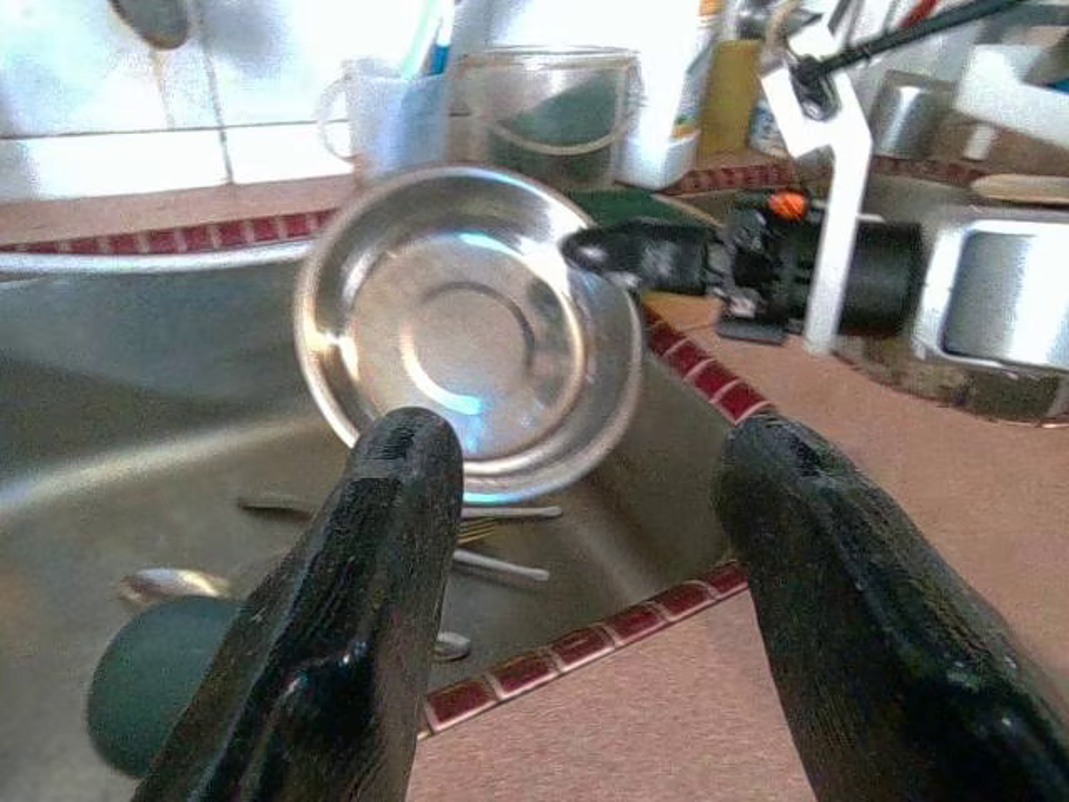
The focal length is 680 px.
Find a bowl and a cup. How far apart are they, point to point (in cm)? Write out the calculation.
Bowl: at (440, 301), depth ≈ 31.4 cm
Cup: at (395, 112), depth ≈ 42.6 cm
Gap across the image ≈ 14.2 cm
Depth gap = 42.6 − 31.4 = 11.2 cm
Straight-line distance = √(gap across the image² + depth gap²) = √(14.2² + 11.2²) = 18.1 cm
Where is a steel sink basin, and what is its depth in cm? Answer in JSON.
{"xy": [154, 396], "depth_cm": 42.7}
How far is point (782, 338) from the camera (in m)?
0.234
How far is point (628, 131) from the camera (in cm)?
49.7
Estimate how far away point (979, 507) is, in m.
0.267
